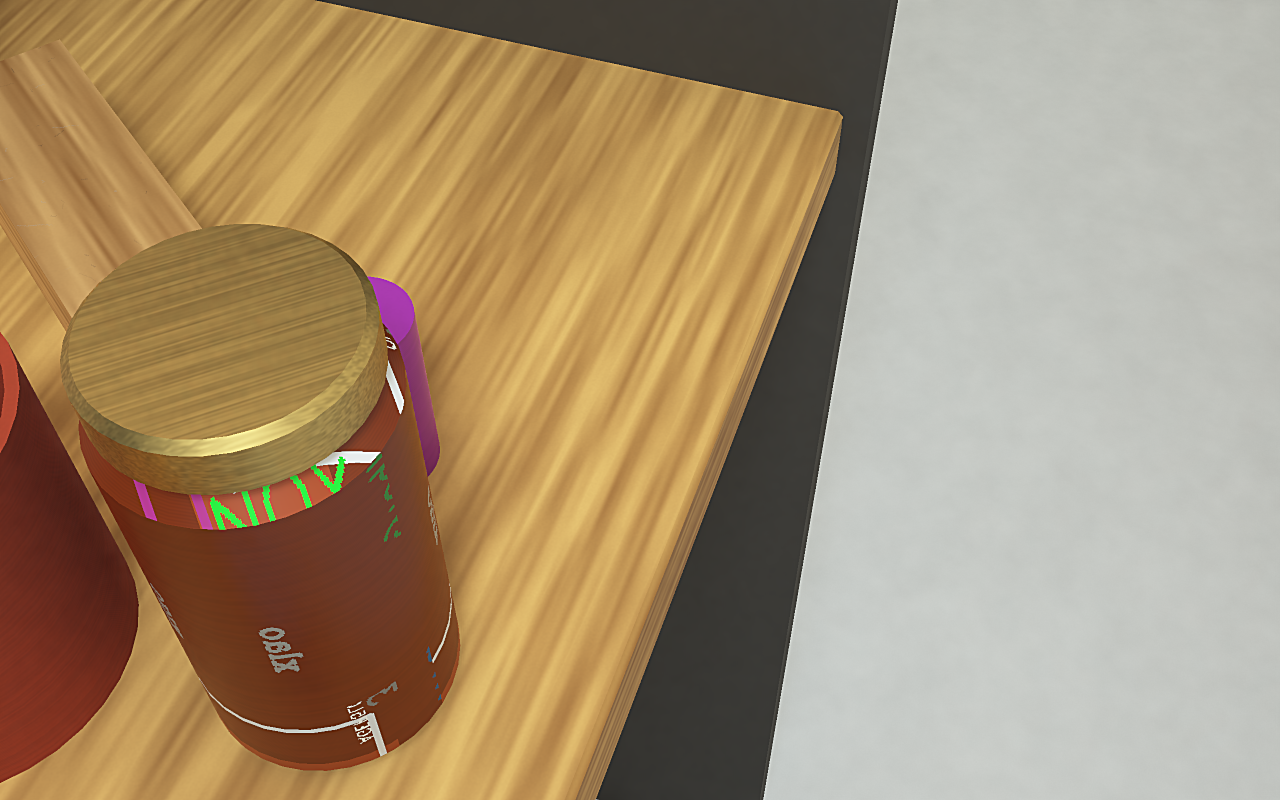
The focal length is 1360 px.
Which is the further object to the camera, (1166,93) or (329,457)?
(1166,93)

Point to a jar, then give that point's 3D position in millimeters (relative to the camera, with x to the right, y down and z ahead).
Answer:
(271, 486), at (-65, 15, 239)

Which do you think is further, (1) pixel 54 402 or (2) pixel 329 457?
(1) pixel 54 402

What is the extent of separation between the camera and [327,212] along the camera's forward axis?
44.5 cm

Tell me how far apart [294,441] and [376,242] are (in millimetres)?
214

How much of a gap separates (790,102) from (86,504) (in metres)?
0.277

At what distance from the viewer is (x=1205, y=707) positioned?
107.0 cm

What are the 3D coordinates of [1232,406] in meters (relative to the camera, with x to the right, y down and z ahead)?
(0.553, 0.006, 1.265)

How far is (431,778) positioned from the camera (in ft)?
1.051

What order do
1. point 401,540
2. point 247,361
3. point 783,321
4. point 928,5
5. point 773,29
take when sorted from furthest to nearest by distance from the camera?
point 928,5 > point 783,321 > point 773,29 > point 401,540 > point 247,361

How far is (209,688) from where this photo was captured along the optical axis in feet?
0.986

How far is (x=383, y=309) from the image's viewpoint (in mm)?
340

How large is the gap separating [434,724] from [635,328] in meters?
0.139

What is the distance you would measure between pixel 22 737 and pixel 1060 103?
1.445 meters

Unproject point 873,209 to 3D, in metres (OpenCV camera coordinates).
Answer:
(0.247, -0.202, 1.436)

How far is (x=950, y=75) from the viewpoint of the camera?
5.190 feet

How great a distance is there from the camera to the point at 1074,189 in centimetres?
145.6

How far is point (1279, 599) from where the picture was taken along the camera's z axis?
113.2 centimetres
